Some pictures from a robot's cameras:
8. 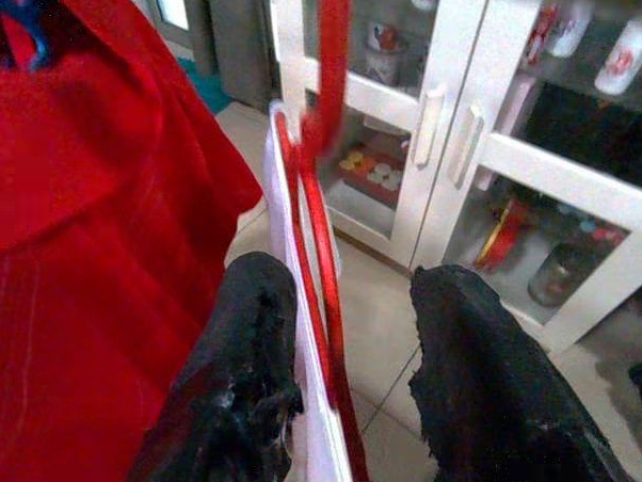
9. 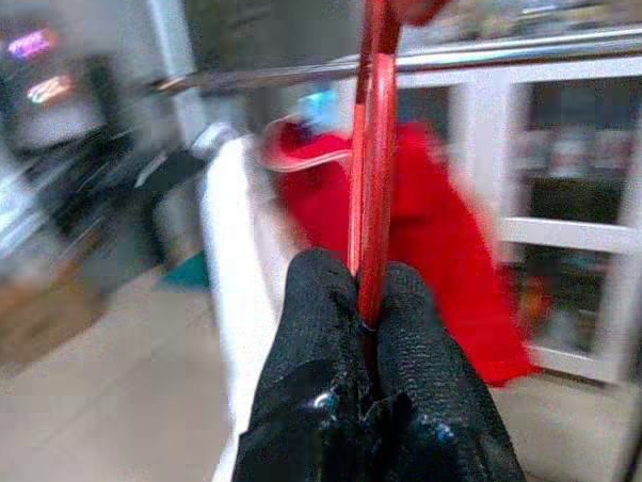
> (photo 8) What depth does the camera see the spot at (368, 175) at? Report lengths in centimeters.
About 107 centimetres.
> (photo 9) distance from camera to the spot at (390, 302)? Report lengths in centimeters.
7 centimetres, roughly.
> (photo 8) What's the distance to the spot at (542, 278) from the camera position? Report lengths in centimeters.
The camera is 87 centimetres from the spot at (542, 278).
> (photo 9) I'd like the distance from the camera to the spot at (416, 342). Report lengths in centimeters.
7 centimetres, roughly.
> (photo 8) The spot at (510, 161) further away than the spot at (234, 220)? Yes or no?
yes
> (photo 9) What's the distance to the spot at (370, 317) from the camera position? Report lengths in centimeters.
7 centimetres, roughly.
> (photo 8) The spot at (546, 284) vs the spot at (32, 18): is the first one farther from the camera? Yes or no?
yes
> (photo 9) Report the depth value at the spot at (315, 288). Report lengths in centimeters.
Estimated at 7 centimetres.
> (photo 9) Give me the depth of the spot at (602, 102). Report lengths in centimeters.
Around 88 centimetres.
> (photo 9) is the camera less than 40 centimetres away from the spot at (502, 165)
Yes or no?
no
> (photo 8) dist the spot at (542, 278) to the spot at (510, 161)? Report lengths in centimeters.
Estimated: 33 centimetres.
